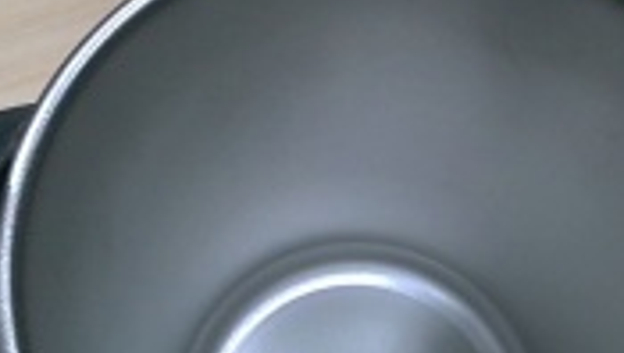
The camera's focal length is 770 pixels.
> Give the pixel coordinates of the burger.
No burger in view, so I can't say.
> Find the depth of the cup located at (426, 262). In centimeters, please.
11.3 cm
